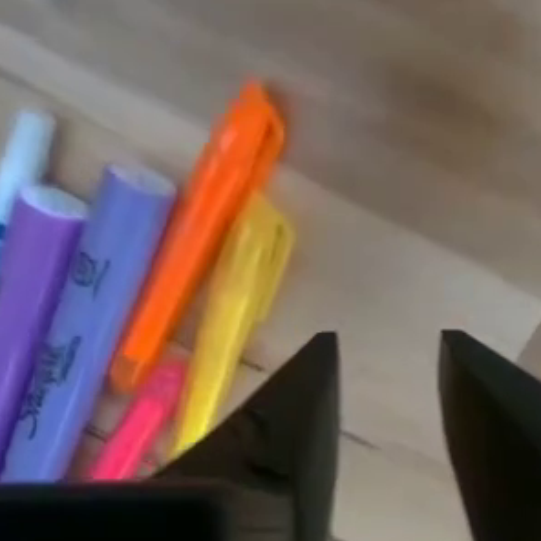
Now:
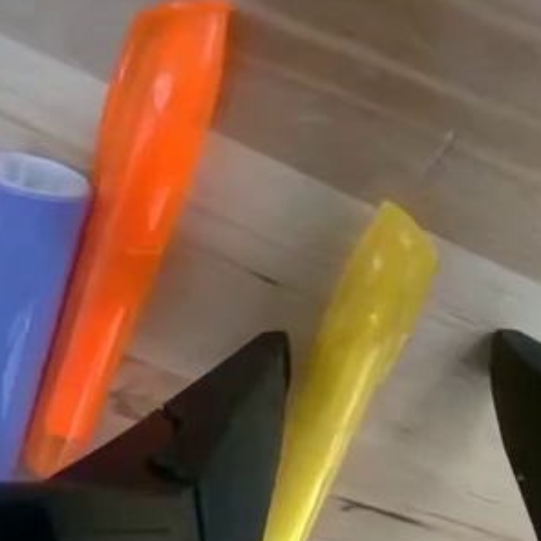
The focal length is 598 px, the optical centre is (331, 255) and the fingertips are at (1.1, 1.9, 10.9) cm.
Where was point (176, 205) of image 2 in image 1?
[232, 212]
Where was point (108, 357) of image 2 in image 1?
[173, 310]
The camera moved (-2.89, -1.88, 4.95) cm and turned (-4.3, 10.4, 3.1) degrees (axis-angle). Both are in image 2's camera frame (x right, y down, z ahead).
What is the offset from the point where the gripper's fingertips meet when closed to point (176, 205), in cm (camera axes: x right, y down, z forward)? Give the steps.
Match in image 1: (232, 212)
Lens distortion: small
Without the rotation = (232, 212) rotated by (4.3, -10.4, -3.1) degrees = (111, 172)
Shift in x = 111 - 176 = -65 px
Pixels from centre = 111 - 331 = -220 px
Depth = (focal length * move right - pixels from centre * move ahead) / shift = (598 * (-2.89) - (-220) * 4.95) / (-65) = (-1728.22 - (-1089)) / (-65) = -639.22 / (-65) = 9.8 cm
Right of the camera = (x - centre x) * depth / focal length = (176 - 331) * 9.8 / 598 = -2.5 cm
Down from the camera = (y - centre y) * depth / focal length = (205 - 255) * 9.8 / 598 = -0.8 cm
From the fingertips = (right, down, depth) - fingertips = (-2.5, -0.8, 9.8) - (1.1, 1.9, 10.9) = (-3.6, -2.7, -1.1) cm
Between the fingers? no
